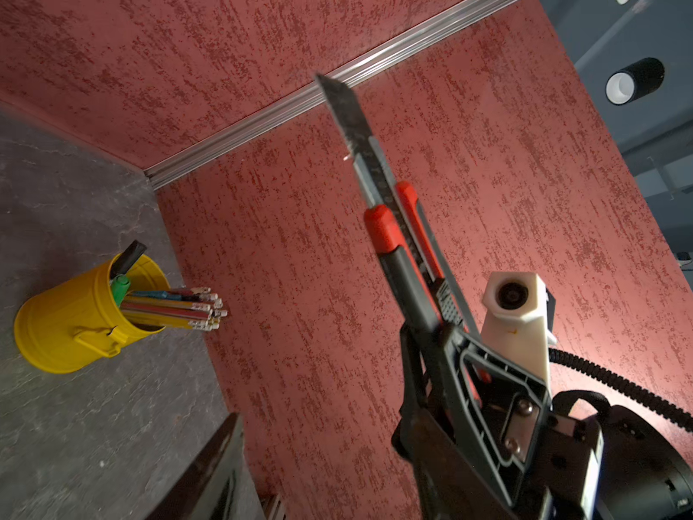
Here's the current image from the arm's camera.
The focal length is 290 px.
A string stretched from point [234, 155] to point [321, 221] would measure 256 mm.
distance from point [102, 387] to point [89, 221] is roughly 233 mm
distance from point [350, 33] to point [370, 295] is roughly 486 mm
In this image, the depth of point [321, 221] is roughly 655 mm.
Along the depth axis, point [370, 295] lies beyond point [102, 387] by 296 mm.
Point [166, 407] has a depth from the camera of 432 mm.
